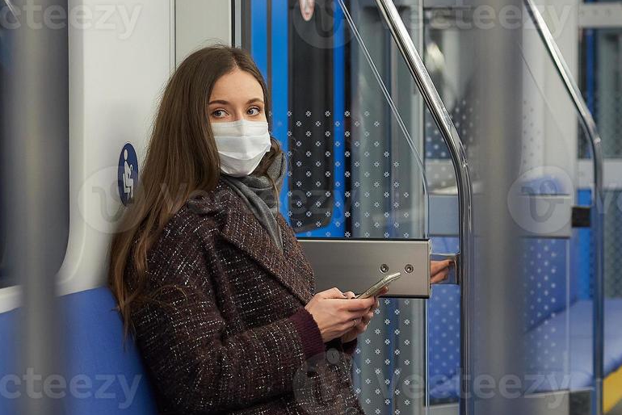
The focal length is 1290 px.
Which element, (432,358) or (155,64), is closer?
(155,64)

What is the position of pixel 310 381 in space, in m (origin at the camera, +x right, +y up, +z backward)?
(0.00, -0.33, -2.48)

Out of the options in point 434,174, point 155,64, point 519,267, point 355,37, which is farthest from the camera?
point 434,174

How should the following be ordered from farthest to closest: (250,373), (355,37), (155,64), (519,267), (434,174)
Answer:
(434,174), (355,37), (155,64), (250,373), (519,267)

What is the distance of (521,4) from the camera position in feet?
2.83

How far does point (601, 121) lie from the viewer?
668cm

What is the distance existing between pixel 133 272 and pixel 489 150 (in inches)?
66.6

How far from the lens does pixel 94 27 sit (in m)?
2.63

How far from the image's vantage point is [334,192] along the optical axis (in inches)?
122

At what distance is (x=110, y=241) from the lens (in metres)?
2.69

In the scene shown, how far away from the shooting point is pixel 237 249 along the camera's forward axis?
2479mm

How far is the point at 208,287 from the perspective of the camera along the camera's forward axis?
244cm

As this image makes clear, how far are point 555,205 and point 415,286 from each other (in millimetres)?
1620

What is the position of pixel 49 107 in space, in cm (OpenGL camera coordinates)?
(-19, 7, -96)

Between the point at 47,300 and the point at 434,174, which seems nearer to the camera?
the point at 47,300

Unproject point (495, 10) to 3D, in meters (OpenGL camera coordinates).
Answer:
(0.12, 0.13, -0.86)

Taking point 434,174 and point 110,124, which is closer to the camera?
point 110,124

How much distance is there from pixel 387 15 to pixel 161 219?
29.9 inches

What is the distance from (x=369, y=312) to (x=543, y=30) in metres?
1.62

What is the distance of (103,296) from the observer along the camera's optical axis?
251 centimetres

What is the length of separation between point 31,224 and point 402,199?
7.11 ft

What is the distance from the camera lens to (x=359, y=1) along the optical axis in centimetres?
370

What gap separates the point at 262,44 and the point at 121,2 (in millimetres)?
593
